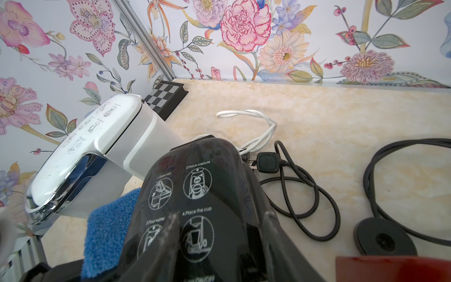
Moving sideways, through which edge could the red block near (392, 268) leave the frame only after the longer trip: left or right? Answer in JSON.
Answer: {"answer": "left"}
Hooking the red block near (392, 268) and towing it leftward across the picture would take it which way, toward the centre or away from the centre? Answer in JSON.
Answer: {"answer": "toward the centre"}
